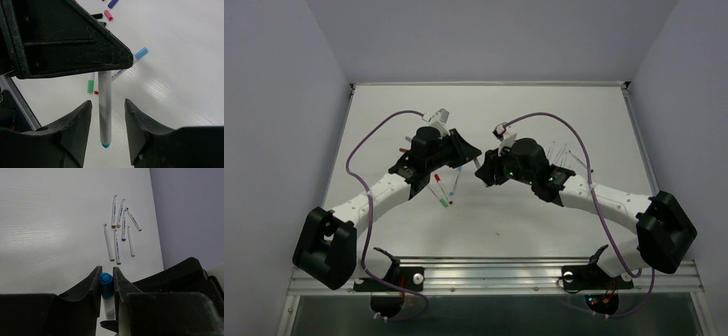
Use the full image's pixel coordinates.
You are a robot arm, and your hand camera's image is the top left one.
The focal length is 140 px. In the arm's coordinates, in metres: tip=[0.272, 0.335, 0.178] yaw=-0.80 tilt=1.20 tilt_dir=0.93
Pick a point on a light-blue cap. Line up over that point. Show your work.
Light-blue cap: at (141, 53)
Where the gripper would land: (107, 102)
Gap right in the picture ≈ 0.019 m
Gap up in the picture ≈ 0.127 m
Picture right, in the arm's axes = (cos(yaw), sin(yaw)) = (cos(-0.80), sin(-0.80)) = (0.697, -0.717)
Picture up, in the arm's axes = (-sin(yaw), cos(yaw)) = (0.717, 0.697)
Move = gap right · picture right + gap up · picture up = 0.019 · (0.697, -0.717) + 0.127 · (0.717, 0.697) = (0.104, 0.075) m
Target = tip + move = (0.272, 0.335) + (0.104, 0.075) = (0.376, 0.410) m
Distance to move = √(0.104² + 0.075²) = 0.128 m
Already lined up (within 0.02 m)? 0.128 ≥ 0.02, so no
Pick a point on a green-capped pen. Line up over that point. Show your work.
Green-capped pen: at (90, 85)
Where the gripper would land: (107, 102)
Gap right in the picture ≈ -0.106 m
Gap up in the picture ≈ 0.070 m
Picture right, in the arm's axes = (cos(yaw), sin(yaw)) = (cos(-0.80), sin(-0.80)) = (0.697, -0.717)
Picture up, in the arm's axes = (-sin(yaw), cos(yaw)) = (0.717, 0.697)
Move = gap right · picture right + gap up · picture up = -0.106 · (0.697, -0.717) + 0.070 · (0.717, 0.697) = (-0.024, 0.125) m
Target = tip + move = (0.272, 0.335) + (-0.024, 0.125) = (0.248, 0.460) m
Distance to move = √((-0.024)² + 0.125²) = 0.127 m
Already lined up (within 0.02 m)? 0.127 ≥ 0.02, so no
